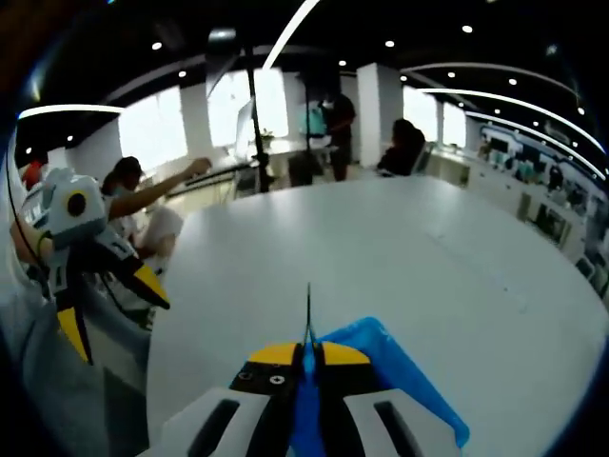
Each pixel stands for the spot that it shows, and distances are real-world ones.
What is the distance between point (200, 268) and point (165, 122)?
412.6 centimetres

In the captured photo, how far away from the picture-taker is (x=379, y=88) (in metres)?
2.597

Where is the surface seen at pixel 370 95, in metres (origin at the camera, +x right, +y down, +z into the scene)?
(1.138, -2.634, 2.749)

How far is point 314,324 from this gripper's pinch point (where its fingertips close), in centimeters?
12.9

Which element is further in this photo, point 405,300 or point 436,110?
point 436,110

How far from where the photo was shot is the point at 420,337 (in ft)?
0.686

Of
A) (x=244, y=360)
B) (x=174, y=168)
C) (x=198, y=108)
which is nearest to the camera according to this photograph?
(x=244, y=360)

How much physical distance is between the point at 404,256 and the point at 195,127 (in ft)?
13.483

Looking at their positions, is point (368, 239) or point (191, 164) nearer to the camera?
point (368, 239)

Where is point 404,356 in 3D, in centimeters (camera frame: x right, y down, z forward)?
(8.8, 10.1, 14.4)

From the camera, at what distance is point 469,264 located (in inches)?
12.31

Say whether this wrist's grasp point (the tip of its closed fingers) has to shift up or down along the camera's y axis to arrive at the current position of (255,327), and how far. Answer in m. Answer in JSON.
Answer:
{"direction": "down", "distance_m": 0.049}

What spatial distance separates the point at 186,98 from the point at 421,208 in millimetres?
4206

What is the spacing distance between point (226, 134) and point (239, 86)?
3.340 feet

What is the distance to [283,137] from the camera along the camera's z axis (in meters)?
3.509

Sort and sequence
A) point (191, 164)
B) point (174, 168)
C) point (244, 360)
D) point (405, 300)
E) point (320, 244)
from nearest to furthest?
point (244, 360) → point (405, 300) → point (320, 244) → point (191, 164) → point (174, 168)

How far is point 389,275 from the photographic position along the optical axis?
1.026ft

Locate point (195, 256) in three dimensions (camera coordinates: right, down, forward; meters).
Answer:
(-0.238, 0.028, 0.386)

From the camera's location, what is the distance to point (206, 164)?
2.030 feet

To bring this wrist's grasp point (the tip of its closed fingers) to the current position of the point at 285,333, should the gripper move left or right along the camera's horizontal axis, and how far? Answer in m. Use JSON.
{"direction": "left", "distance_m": 0.030}

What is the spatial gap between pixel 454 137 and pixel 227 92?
18.235ft

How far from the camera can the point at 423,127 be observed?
3546mm

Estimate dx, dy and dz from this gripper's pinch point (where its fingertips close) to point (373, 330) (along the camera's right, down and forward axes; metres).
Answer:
(0.064, 0.027, 0.058)

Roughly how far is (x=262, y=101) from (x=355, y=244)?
383.9 cm

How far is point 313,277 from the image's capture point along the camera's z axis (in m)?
0.322

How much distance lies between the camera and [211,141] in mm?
3193
